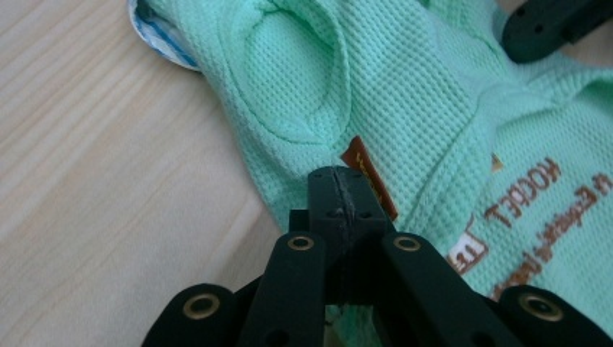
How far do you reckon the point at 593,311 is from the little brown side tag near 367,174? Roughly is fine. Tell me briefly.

Around 0.09 m, point to point.

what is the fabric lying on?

on a wood-grain surface

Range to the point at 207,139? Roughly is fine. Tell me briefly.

Roughly 0.12 m from the viewpoint.

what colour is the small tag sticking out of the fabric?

the tag is brown.

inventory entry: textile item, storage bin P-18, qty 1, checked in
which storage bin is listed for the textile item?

it's listed in storage bin P-18.

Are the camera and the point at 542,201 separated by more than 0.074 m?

Yep

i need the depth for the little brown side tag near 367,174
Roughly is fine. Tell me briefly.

Close to 0.10 m.

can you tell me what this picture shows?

a black gripper is over a textured mint green cloth item with brown lettering, lying on a light wood-grain surface.

